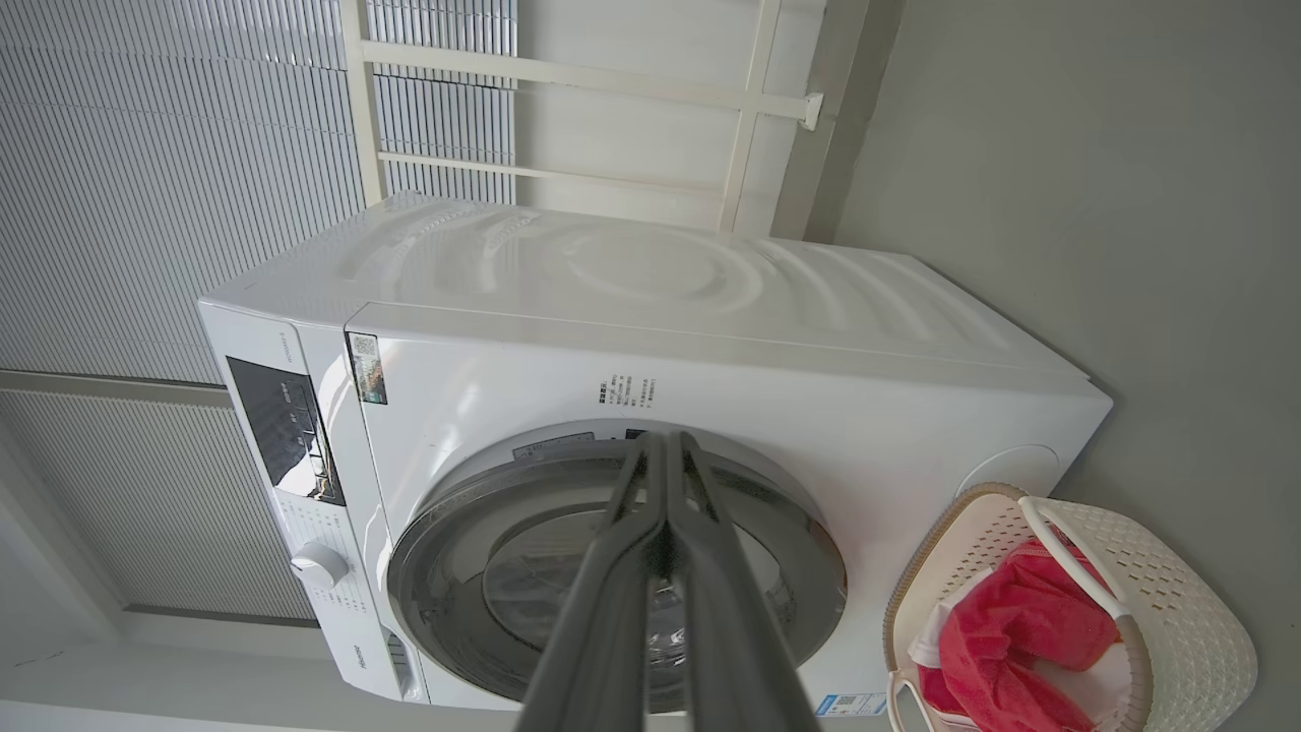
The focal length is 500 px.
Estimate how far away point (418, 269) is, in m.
0.476
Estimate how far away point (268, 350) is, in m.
0.407
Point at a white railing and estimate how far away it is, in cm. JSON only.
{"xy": [368, 52], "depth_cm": 80.5}
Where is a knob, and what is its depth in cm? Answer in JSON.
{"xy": [318, 565], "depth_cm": 51.6}
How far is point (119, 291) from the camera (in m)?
1.178
